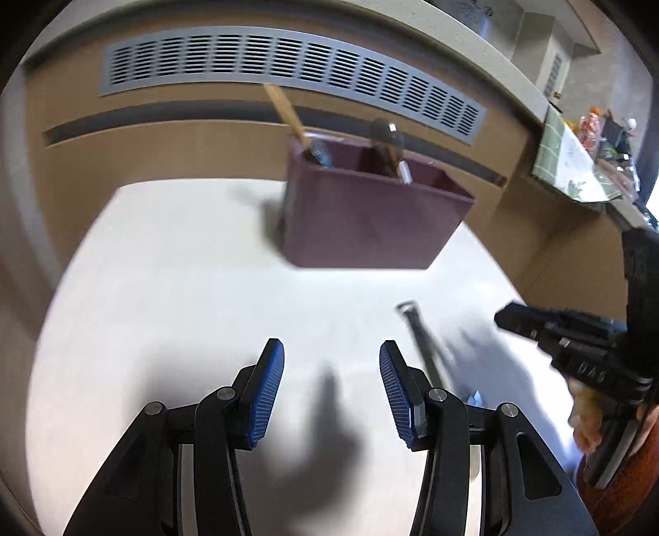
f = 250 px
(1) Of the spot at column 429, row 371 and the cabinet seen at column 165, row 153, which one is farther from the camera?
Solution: cabinet seen at column 165, row 153
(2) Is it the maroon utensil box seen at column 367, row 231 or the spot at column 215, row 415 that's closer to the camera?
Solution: spot at column 215, row 415
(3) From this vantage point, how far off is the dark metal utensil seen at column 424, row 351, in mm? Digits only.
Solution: 207
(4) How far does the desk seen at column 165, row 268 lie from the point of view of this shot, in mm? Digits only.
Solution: 195
